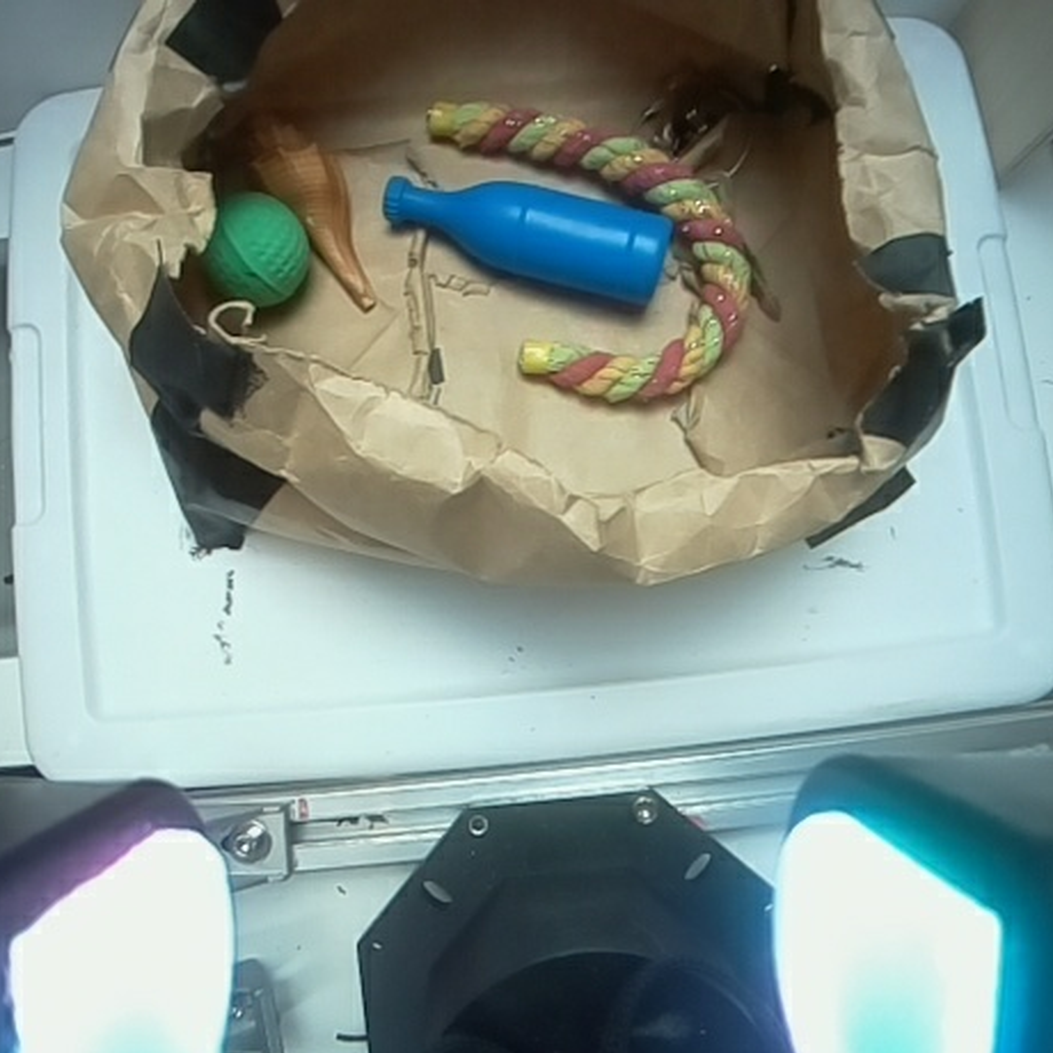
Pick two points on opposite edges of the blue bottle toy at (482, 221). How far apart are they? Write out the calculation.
Real span ≈ 11.4 cm
Opposite edges: (386, 198), (662, 265)
Apparent span = √((662 - 386)² + (265 - 198)²) = 284 px
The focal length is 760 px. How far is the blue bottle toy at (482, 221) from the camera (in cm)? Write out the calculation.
Distance = focal length · real span / apparent span = 760 · 11.4 / 284 = 30.5 cm
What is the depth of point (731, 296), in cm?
28.8
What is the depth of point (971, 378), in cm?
29.9
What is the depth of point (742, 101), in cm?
29.3
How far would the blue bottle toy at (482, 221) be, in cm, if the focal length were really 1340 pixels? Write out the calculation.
Distance = focal length · real span / apparent span = 1340 · 11.4 / 284 = 53.8 cm
